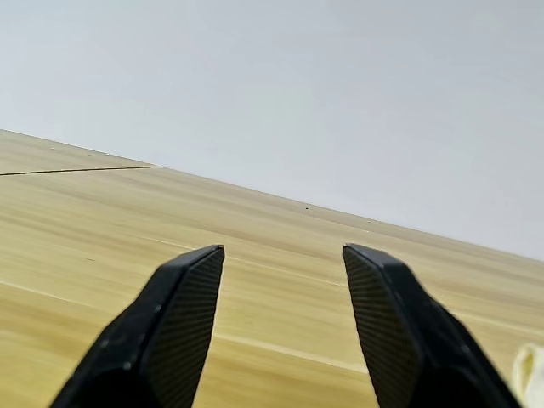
What's the depth to the point at (203, 19)? Roughly is fine.
Answer:
48 cm.
What's the z-distance of the point at (144, 300) from the camera? Roughly is fine.
Answer:
6 cm.
depth of the point at (110, 255)
Roughly is fine.
Answer:
24 cm.
